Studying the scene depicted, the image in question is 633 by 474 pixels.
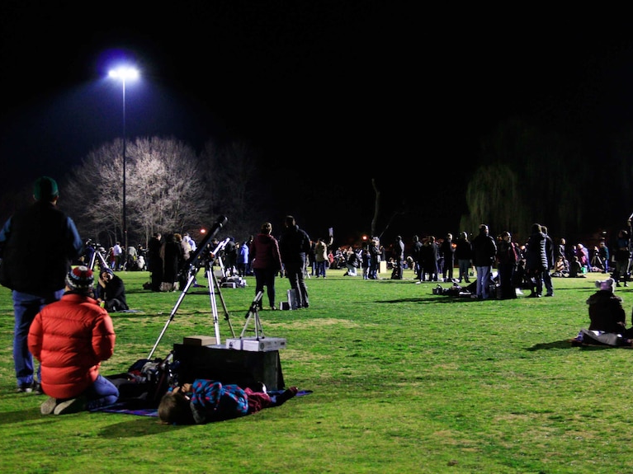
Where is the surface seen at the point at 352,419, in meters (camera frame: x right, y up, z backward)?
(0.33, -1.67, -7.42)

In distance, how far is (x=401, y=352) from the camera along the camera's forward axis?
11975 millimetres

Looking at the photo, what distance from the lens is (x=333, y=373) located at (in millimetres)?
10047

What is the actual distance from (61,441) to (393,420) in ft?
9.47

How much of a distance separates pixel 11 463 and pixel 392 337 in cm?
867

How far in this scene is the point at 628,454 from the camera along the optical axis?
618cm

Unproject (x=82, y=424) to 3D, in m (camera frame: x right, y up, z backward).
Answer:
(-2.07, -1.67, -7.18)

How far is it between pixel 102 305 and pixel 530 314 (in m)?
9.71

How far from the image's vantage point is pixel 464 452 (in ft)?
20.5

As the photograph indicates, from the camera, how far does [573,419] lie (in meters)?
7.43

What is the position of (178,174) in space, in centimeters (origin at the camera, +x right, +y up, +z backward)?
(-1247, 567, -7327)

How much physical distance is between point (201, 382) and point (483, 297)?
16.9m

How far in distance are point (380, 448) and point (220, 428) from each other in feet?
4.96

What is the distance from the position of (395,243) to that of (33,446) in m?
31.3

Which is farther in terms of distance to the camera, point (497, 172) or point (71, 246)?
point (497, 172)

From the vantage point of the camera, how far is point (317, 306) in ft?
66.3

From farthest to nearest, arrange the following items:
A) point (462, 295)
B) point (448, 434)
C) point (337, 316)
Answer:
point (462, 295), point (337, 316), point (448, 434)

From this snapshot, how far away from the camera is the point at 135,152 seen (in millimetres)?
72337

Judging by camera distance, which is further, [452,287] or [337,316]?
[452,287]

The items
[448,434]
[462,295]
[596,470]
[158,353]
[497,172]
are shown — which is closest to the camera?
[596,470]

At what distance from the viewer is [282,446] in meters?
6.38

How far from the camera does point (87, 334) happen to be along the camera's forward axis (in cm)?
743

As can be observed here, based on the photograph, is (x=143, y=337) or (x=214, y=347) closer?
(x=214, y=347)
